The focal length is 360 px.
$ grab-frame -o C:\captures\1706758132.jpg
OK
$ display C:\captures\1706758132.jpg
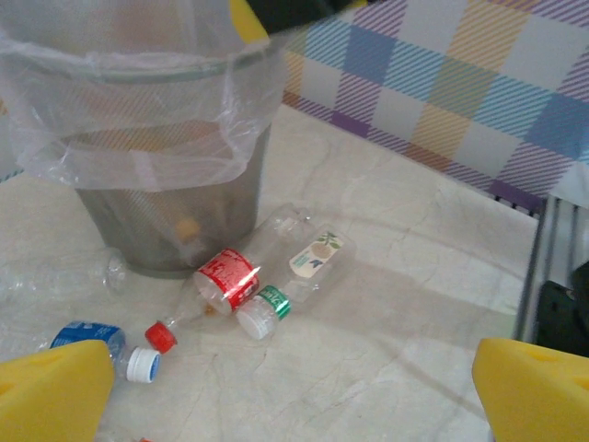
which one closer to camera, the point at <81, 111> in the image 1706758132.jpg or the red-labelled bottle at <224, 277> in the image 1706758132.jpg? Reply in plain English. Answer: Comparing the point at <81, 111> in the image 1706758132.jpg with the red-labelled bottle at <224, 277> in the image 1706758132.jpg, the nearer to the camera is the point at <81, 111> in the image 1706758132.jpg.
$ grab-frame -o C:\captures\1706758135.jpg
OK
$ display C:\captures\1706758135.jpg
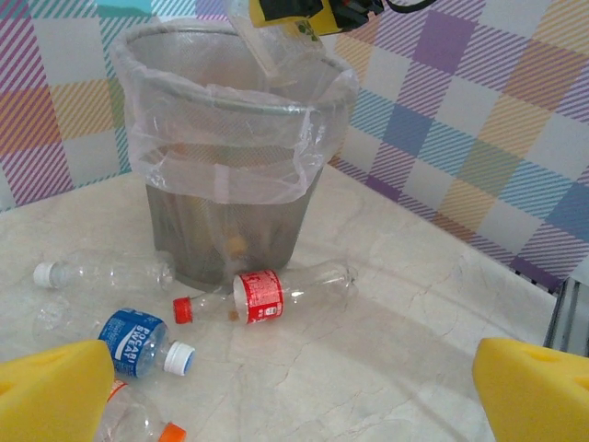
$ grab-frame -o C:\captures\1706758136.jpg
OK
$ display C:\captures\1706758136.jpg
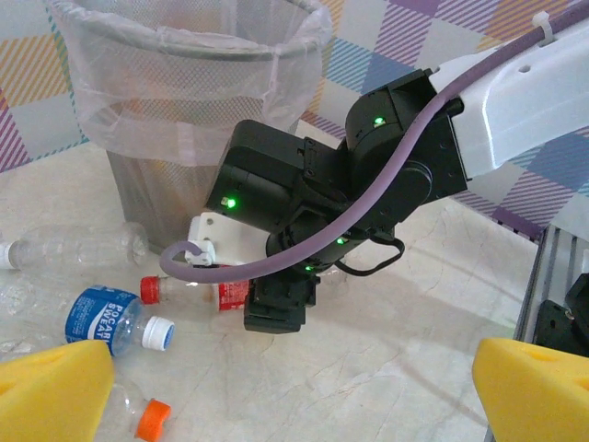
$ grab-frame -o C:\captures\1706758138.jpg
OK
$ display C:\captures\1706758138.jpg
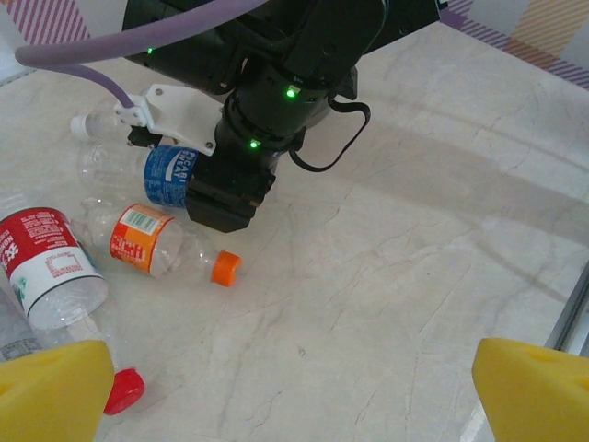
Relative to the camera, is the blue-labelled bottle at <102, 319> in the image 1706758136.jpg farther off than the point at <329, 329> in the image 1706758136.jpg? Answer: No
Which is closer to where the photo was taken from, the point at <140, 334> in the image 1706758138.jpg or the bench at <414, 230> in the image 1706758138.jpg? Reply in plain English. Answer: From the camera's viewpoint, the closer of the point at <140, 334> in the image 1706758138.jpg and the bench at <414, 230> in the image 1706758138.jpg is the point at <140, 334> in the image 1706758138.jpg.
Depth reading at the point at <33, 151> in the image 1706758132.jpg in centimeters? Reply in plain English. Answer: The z-distance from the camera to the point at <33, 151> in the image 1706758132.jpg is 26.7 cm.
